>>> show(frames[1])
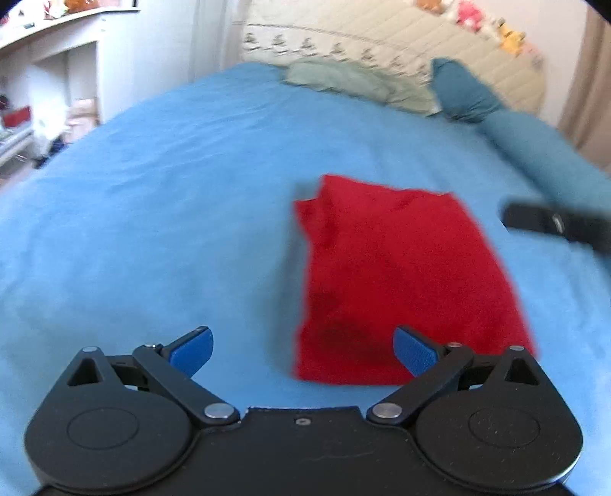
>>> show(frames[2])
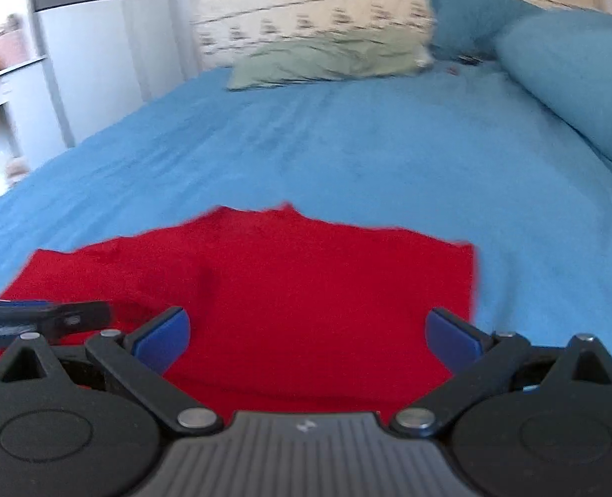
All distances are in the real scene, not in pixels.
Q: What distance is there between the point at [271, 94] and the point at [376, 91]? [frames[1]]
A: Estimated: 48.1 cm.
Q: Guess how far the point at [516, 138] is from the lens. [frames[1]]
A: Close to 71.9 cm.
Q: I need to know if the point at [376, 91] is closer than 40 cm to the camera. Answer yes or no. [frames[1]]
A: No
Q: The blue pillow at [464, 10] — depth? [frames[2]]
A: Close to 100.3 cm.
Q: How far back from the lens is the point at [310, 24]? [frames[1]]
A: About 105.6 cm from the camera.
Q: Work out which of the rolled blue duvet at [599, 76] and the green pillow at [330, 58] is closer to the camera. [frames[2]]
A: Looks like the rolled blue duvet.
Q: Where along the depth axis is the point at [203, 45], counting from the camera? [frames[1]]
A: 103.9 cm from the camera.
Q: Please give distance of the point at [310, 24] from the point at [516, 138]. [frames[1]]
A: 111.4 cm or so.
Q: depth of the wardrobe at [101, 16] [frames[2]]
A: The camera is 101.6 cm from the wardrobe at [101, 16].
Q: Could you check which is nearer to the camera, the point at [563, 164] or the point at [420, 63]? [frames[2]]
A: Going with the point at [563, 164].
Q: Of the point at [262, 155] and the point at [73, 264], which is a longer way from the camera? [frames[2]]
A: That would be the point at [262, 155].
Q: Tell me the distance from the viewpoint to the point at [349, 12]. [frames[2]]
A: Roughly 120.9 cm.
